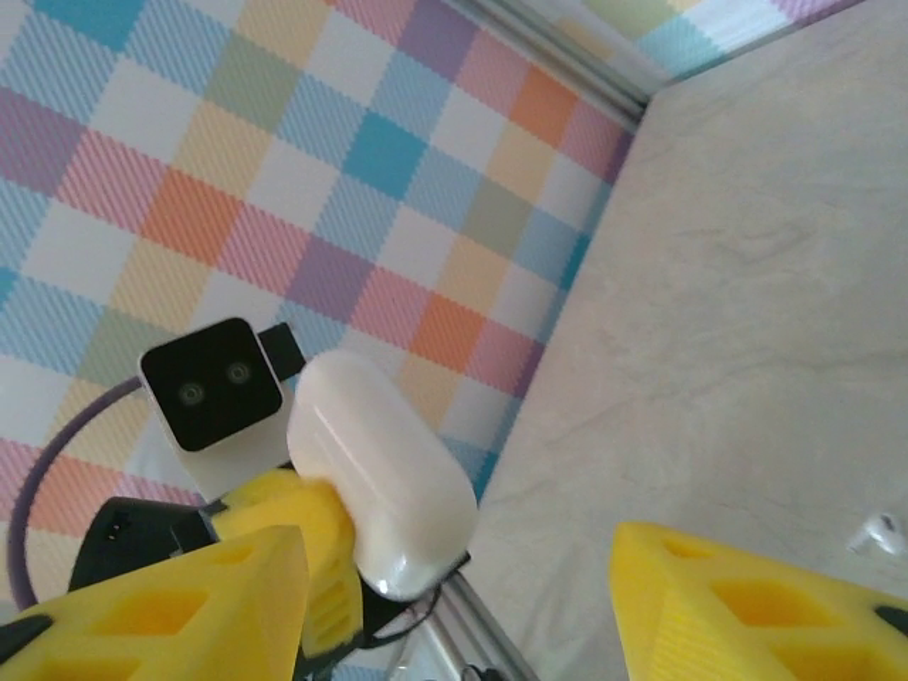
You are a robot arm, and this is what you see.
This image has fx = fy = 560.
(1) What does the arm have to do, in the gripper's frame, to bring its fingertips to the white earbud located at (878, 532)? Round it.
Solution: right 0.25 meters, then down 0.17 meters, then forward 0.18 meters
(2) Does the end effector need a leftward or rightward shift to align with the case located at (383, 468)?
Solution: left
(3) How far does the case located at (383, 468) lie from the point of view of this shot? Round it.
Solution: 0.12 meters
